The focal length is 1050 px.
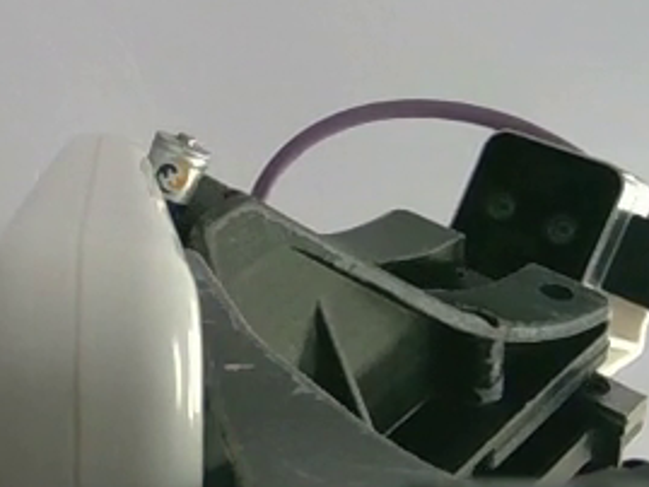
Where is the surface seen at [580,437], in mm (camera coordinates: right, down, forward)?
(55, 43, 255)

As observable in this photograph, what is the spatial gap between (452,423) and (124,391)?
0.530 feet

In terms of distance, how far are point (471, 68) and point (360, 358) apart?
738 millimetres

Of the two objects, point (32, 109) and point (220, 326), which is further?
point (32, 109)

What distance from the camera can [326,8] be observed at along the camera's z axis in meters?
0.886

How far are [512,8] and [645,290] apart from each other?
671mm

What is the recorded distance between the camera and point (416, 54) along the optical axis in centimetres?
90.6

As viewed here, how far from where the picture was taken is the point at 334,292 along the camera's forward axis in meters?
0.198

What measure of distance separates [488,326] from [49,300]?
0.516 feet

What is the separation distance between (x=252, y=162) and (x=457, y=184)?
17.4cm

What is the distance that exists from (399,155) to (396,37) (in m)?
0.101

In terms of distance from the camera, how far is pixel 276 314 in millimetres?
187

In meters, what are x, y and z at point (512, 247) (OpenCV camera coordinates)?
(0.050, 0.000, 0.307)

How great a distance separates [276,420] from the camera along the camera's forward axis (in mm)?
92

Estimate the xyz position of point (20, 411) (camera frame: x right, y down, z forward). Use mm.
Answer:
(-22, 12, 75)

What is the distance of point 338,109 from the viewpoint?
2.911 feet

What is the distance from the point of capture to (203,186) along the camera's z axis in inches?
7.30

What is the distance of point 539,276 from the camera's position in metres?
0.258

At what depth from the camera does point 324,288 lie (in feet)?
0.640

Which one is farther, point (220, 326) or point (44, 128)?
point (44, 128)
